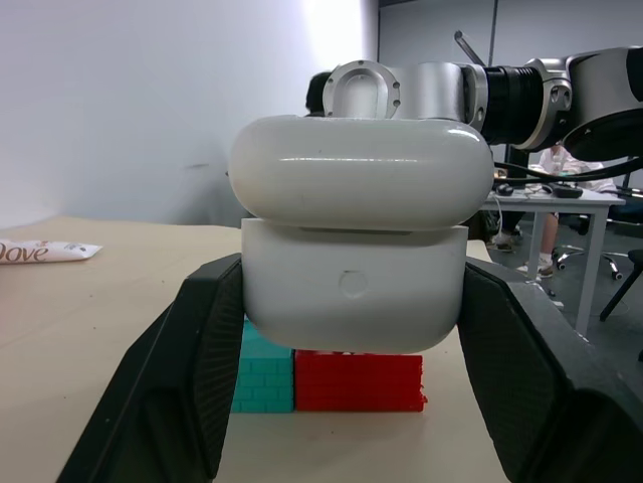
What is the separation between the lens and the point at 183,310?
7.0 cm

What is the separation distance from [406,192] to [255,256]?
0.117 feet

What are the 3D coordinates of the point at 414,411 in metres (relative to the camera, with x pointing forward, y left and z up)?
(0.231, -0.056, -0.098)

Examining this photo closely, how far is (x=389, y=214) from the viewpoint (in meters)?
0.076

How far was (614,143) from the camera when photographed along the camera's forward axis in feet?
0.911

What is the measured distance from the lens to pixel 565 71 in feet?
0.907

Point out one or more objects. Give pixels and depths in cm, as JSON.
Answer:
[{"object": "white case", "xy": [357, 247], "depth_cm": 8.3}]

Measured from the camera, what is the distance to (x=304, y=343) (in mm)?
89

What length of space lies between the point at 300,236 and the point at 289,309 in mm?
16

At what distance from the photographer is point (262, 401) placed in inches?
8.91

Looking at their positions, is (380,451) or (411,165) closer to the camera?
(411,165)

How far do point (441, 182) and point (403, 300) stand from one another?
26 mm

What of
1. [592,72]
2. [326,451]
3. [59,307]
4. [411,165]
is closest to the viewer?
[411,165]

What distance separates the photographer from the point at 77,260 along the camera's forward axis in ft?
1.757

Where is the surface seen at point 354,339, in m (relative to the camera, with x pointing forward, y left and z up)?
(0.087, -0.008, -0.021)

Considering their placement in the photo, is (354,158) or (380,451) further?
(380,451)

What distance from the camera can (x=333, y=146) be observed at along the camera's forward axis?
0.250 feet
